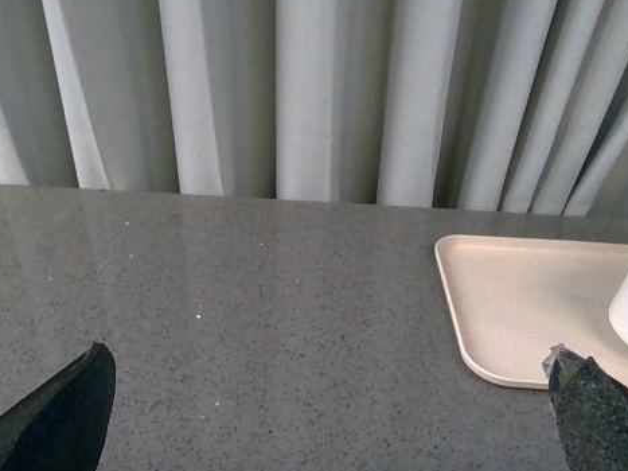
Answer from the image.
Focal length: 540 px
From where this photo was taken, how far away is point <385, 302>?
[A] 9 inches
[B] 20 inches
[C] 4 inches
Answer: B
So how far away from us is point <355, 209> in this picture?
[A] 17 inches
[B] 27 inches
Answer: B
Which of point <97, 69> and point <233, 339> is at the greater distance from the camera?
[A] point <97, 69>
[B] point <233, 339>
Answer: A
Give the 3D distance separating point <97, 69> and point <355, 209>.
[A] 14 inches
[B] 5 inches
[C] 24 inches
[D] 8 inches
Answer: A
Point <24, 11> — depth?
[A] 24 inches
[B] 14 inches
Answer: A
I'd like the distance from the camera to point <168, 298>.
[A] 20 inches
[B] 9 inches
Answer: A
